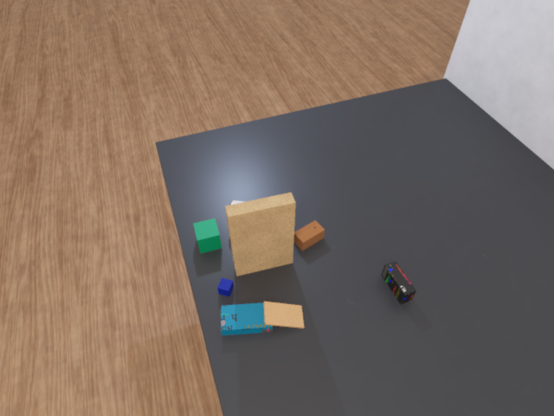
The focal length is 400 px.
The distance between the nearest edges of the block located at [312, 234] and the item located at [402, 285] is 16 cm.
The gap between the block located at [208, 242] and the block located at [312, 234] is 17 cm.
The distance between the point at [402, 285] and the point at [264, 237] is 30 cm.
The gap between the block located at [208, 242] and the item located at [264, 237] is 6 cm.
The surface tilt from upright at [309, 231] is 88 deg.
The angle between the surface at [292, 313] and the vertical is 69 deg.
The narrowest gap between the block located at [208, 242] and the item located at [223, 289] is 10 cm.
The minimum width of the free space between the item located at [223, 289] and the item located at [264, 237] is 3 cm.
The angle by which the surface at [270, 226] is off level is 90 deg.
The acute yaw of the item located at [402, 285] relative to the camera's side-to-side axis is 69 deg.
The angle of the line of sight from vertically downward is 41 deg.
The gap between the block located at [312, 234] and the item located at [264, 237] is 3 cm.
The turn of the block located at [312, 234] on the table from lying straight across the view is 35 deg.
